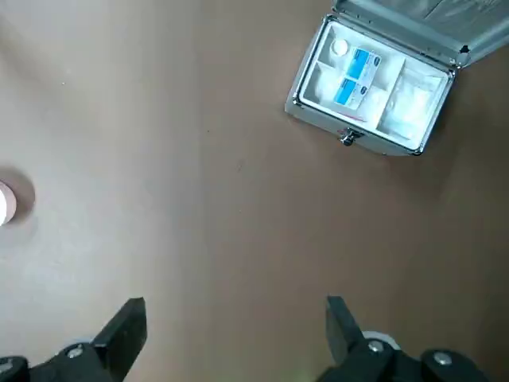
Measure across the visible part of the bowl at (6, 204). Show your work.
Real size ≈ 7.2 cm
Edge pixels: (8, 186), (8, 222)
Apparent size = 222 − 186 = 36 px
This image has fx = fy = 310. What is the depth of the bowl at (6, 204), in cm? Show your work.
Distance from the camera = focal length × real size ÷ apparent size = 310 × 7.2 ÷ 36 = 62.0 cm
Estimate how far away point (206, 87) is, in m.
0.63
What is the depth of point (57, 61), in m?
0.61
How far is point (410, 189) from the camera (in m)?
0.67
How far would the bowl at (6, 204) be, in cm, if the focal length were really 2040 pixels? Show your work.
Distance from the camera = focal length × real size ÷ apparent size = 2040 × 7.2 ÷ 36 = 408.0 cm
